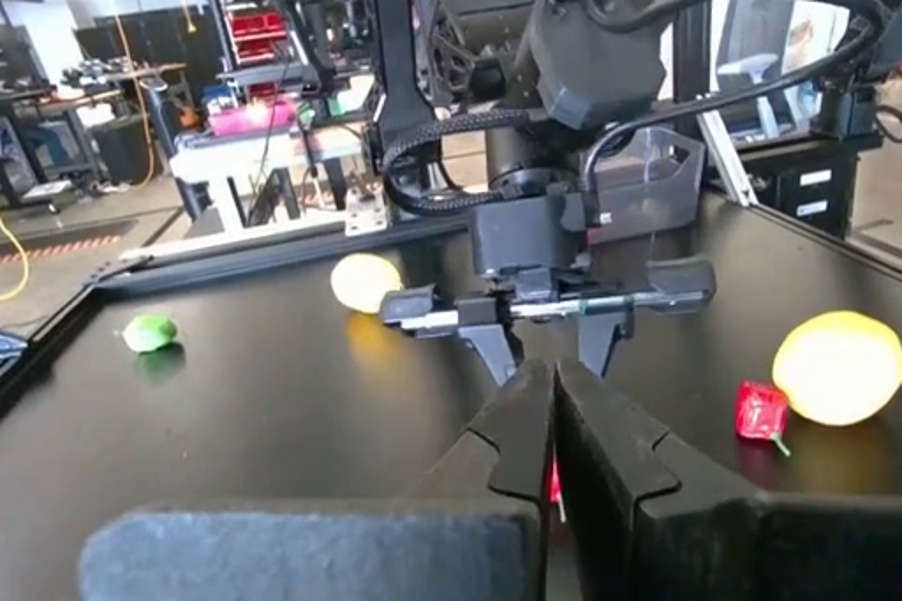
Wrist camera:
Tell me how far into the scene the yellow lemon at (839,360) sits, measured from the camera.
A: 30 cm
B: 45 cm
Answer: A
What's the distance between the yellow lemon at (839,360) and the small red pepper at (760,404)?
A: 5 cm
B: 9 cm
Answer: A
how wide the yellow lemon at (839,360) is?
A: 6 cm
B: 3 cm
Answer: A
